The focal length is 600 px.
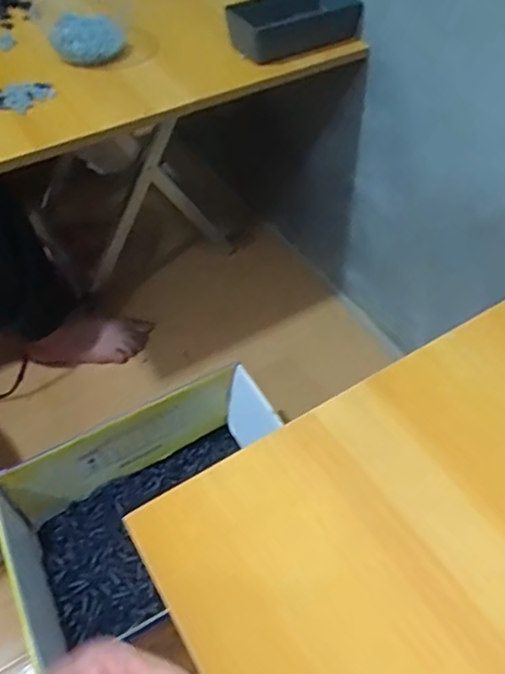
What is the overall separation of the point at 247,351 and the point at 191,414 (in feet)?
0.865

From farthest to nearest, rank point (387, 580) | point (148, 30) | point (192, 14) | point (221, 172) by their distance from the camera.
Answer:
1. point (221, 172)
2. point (192, 14)
3. point (148, 30)
4. point (387, 580)

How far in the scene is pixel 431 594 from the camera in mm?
387

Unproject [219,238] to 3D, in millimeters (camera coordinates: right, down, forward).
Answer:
(-77, -230, 1380)

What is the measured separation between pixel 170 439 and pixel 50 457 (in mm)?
182

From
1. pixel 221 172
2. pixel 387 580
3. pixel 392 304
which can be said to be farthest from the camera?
pixel 221 172

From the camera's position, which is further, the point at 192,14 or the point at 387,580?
the point at 192,14

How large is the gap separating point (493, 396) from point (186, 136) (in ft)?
2.668

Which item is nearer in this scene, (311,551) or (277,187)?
(311,551)

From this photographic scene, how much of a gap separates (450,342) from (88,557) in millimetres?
575

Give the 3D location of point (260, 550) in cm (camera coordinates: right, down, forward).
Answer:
(0.5, 13.5, 38.8)

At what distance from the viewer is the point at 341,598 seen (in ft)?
1.248

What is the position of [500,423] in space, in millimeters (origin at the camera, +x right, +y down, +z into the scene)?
(192, 66, 472)

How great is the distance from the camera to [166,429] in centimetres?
90.0

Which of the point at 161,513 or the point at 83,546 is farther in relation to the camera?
the point at 83,546

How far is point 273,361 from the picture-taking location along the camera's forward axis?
115.1 centimetres

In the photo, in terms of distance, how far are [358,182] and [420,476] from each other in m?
0.673

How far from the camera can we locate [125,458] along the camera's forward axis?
88.9cm

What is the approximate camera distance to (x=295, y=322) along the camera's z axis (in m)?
1.190

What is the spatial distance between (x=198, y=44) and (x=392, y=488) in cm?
77.2

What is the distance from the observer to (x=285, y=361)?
3.795 ft

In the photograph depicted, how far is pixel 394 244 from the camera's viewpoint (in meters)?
1.004

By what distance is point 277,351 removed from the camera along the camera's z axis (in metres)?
1.163
